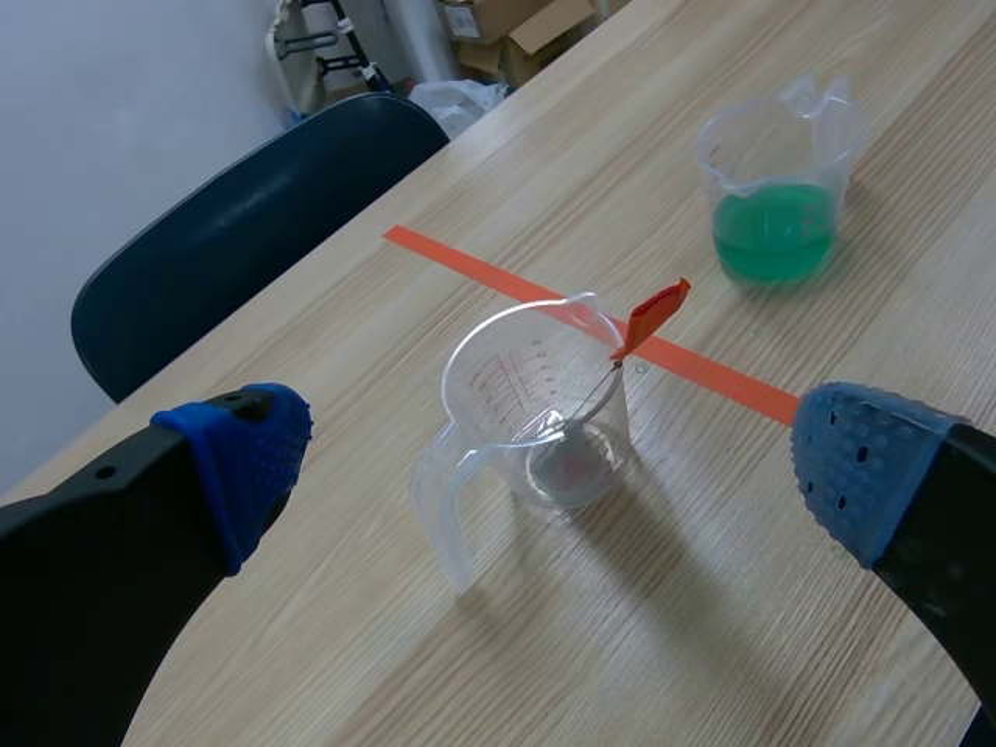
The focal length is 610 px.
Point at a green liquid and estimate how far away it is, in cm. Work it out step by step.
Location: (772, 234)
Edges: (713, 231), (834, 231)
Span in the image = 834 - 713 = 121 px
Physical span ≈ 7.3 cm
Distance from the camera = focal length · physical span / span in the image = 610 · 7.3 / 121 = 36.8 cm
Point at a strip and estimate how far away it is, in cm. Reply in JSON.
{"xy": [769, 400], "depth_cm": 34.5}
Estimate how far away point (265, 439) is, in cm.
9.5
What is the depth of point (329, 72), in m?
2.507
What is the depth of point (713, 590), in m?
0.289
